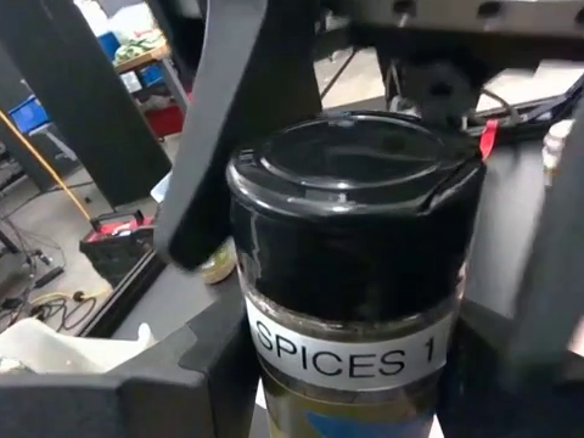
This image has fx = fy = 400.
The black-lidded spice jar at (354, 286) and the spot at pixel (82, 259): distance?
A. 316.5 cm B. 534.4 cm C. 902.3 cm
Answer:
A.
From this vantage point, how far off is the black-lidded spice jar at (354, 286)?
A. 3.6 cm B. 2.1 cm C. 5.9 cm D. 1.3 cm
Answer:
C.
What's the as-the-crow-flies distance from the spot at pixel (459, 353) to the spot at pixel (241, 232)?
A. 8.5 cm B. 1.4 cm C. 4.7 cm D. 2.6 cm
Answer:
C.
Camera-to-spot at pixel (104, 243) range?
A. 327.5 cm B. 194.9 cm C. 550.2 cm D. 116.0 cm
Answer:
B.
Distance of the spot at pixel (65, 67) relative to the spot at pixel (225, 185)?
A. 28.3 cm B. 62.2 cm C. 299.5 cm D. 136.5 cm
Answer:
C.
